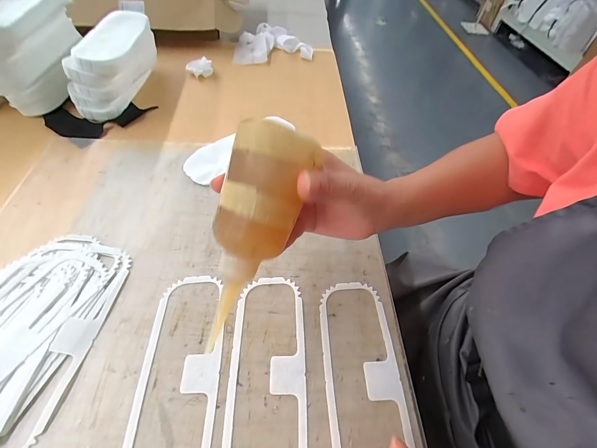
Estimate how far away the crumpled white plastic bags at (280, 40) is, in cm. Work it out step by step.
Edge pixels: (233, 55), (312, 49)
Real span ≈ 17.8 cm
Span in the image = √((312 - 233)² + (55 - 49)²) = 79 px
Focal length ≈ 300 px
Depth = focal length × real span / span in the image = 300 × 17.8 / 79 = 67.6 cm
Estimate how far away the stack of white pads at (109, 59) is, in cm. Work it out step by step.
Edge pixels: (150, 25), (73, 103)
Real span ≈ 18.1 cm
Span in the image = √((150 - 73)² + (103 - 25)²) = 110 px
Depth = focal length × real span / span in the image = 300 × 18.1 / 110 = 49.4 cm
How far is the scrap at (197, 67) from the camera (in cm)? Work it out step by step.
Edge pixels: (185, 68), (213, 68)
Real span ≈ 5.4 cm
Span in the image = 213 - 185 = 28 px
Depth = focal length × real span / span in the image = 300 × 5.4 / 28 = 57.9 cm
